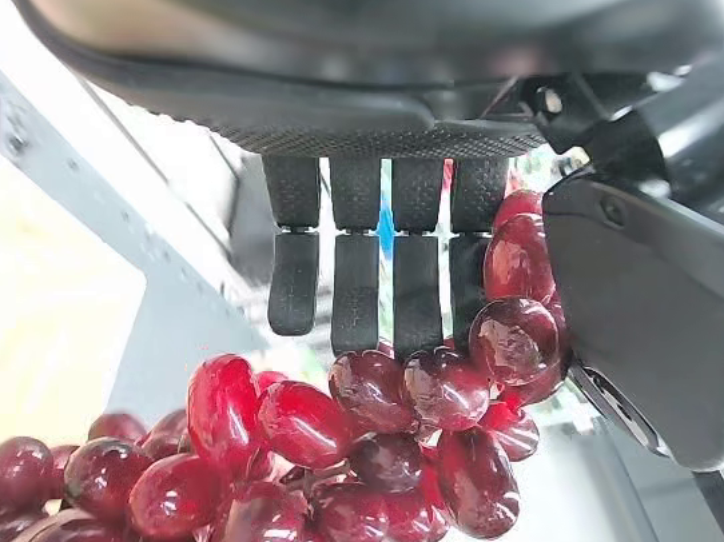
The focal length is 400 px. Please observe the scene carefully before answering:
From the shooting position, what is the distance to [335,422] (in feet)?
0.286

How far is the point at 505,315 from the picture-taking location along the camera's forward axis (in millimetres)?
85

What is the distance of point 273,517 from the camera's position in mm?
76

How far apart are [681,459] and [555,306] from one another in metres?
0.036

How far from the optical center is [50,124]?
1.543ft

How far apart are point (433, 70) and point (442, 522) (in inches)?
3.83

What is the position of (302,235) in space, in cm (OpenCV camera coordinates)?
(-2.1, -1.3, 14.6)

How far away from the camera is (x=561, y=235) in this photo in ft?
0.231

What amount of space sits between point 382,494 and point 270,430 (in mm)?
30

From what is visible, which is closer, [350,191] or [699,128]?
[699,128]

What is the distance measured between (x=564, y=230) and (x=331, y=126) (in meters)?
0.043

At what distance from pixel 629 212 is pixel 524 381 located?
0.144 feet

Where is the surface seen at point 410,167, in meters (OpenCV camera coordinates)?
(0.014, -0.030, 0.118)

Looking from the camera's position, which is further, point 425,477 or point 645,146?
point 425,477

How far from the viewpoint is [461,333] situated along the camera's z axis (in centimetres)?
11.3

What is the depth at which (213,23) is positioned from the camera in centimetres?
4.7

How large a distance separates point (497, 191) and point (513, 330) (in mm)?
51

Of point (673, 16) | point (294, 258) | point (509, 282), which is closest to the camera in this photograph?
point (673, 16)

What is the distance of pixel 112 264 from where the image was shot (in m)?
0.370

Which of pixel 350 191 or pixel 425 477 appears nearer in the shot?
pixel 425 477

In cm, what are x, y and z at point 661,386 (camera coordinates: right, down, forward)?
(4.9, 1.9, 6.5)

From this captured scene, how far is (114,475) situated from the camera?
8.5 centimetres

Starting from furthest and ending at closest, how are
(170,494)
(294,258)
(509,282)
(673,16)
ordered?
(294,258), (509,282), (170,494), (673,16)
